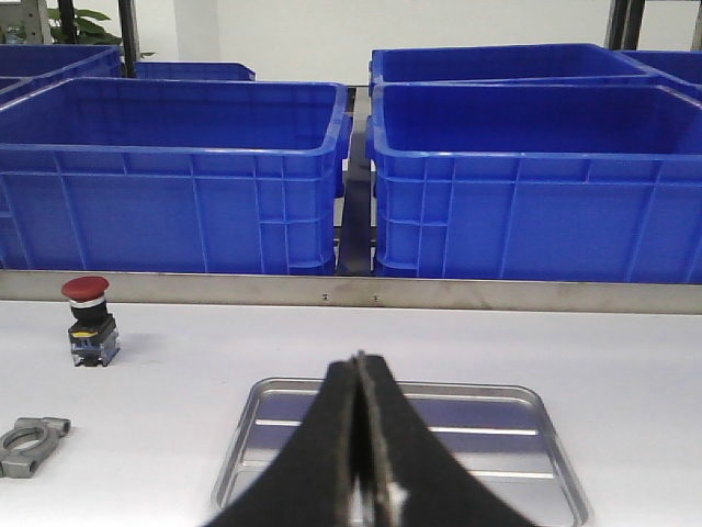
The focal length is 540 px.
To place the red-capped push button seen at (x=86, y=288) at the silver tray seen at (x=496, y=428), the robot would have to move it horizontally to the right in the image.
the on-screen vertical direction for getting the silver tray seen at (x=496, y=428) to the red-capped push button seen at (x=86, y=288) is up
